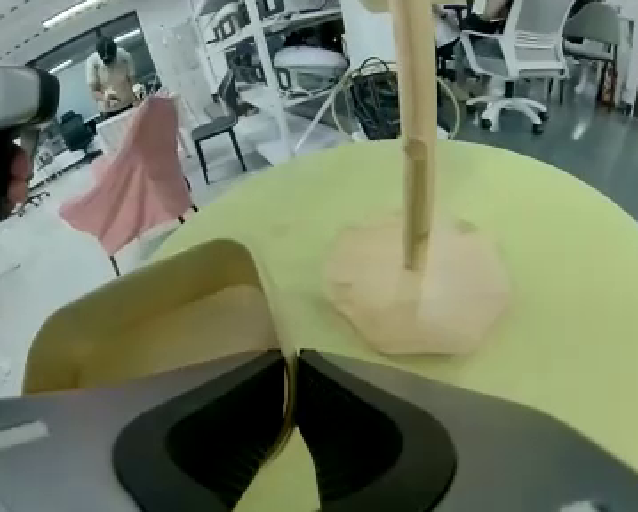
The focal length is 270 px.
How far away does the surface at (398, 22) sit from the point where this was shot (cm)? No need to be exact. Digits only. 10
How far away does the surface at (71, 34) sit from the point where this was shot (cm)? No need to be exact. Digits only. 280
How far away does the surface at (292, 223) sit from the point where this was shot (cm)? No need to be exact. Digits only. 31
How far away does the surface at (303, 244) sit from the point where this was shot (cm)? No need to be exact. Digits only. 28
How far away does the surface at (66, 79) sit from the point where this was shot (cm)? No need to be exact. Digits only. 319
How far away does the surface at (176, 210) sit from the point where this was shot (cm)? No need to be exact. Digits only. 120
